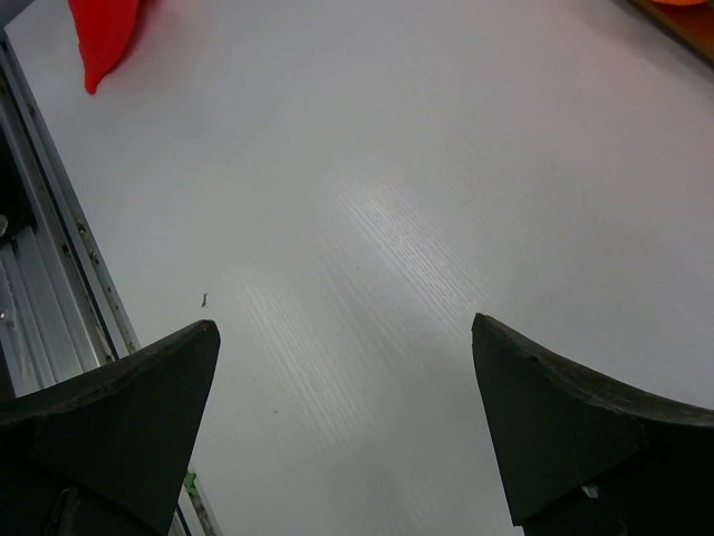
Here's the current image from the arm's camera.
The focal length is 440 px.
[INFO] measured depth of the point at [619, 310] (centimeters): 27.5
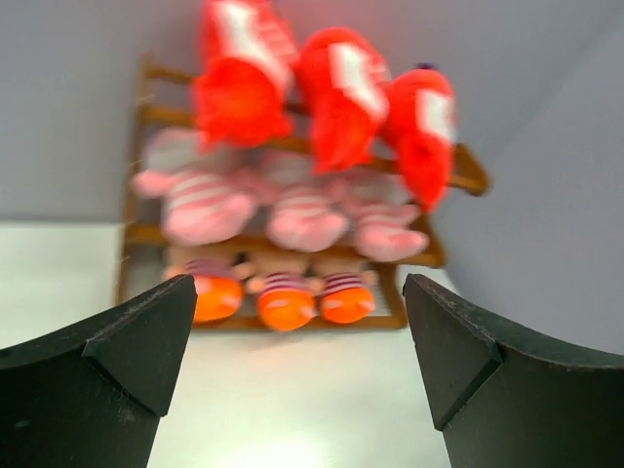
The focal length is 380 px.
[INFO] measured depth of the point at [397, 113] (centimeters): 46.8
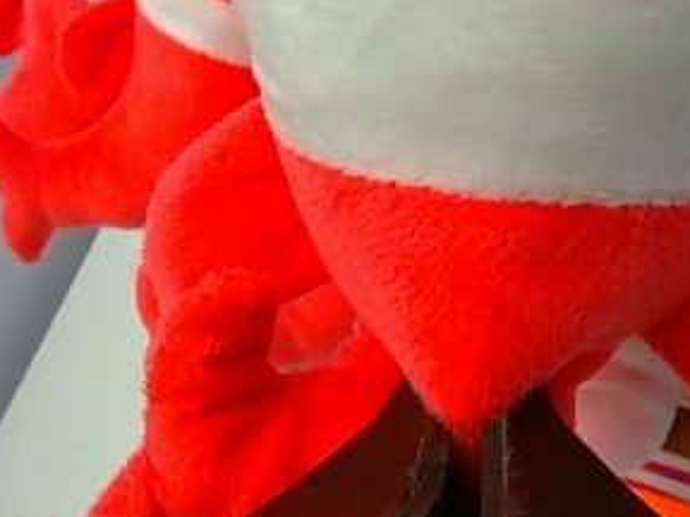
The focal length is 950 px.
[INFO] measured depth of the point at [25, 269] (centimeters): 104.6
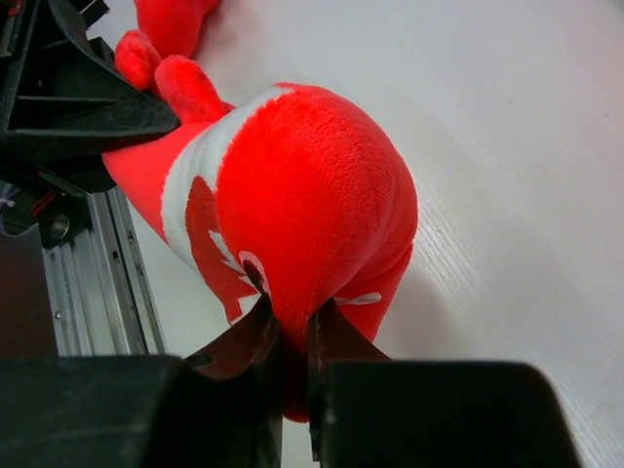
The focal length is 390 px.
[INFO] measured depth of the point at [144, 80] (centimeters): 18.8
